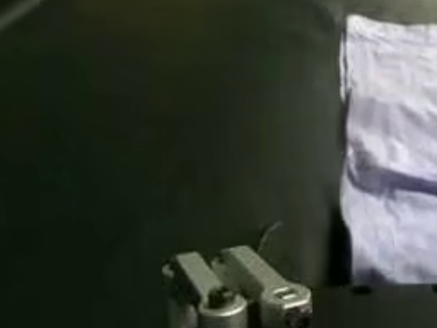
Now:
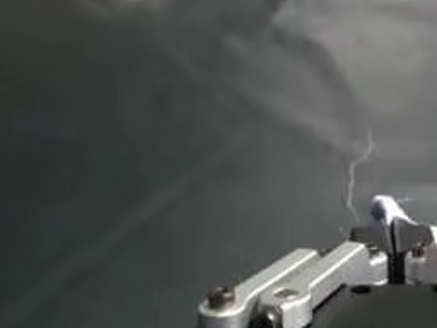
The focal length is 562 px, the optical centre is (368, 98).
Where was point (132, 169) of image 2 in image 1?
[198, 43]
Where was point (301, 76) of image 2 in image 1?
[302, 14]
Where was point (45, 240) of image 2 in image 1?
[152, 63]
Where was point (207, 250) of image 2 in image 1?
[237, 71]
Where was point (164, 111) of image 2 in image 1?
[218, 25]
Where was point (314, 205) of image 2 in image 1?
[301, 60]
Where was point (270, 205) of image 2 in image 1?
[275, 59]
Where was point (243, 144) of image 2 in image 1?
[262, 38]
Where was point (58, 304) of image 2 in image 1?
[159, 82]
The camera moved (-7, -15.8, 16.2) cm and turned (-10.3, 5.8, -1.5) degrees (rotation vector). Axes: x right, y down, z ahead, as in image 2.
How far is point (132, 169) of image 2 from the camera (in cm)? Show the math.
In image 1: (198, 43)
Lens distortion: small
Corrected for the turn = (198, 43) rotated by (10.3, -5.8, 1.5) degrees = (129, -72)
Parallax in y = -72 − 169 = -241 px
Pixels from centre = -72 − 98 = -170 px
Depth = (focal length × move down − pixels from centre × move ahead) / parallax = (562 × (-15.8) − (-170) × 16.2) / (-241) = (-8879.6 − (-2754)) / (-241) = -6125.6 / (-241) = 25.4 cm
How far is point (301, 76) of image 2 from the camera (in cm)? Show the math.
In image 1: (302, 14)
Lens distortion: small
Corrected for the turn = (302, 14) rotated by (10.3, -5.8, 1.5) degrees = (243, -99)
Parallax in y = -99 − 76 = -175 px
Pixels from centre = -99 − 98 = -197 px
Depth = (focal length × move down − pixels from centre × move ahead) / parallax = (562 × (-15.8) − (-197) × 16.2) / (-175) = (-8879.6 − (-3191.4)) / (-175) = -5688.2 / (-175) = 32.5 cm
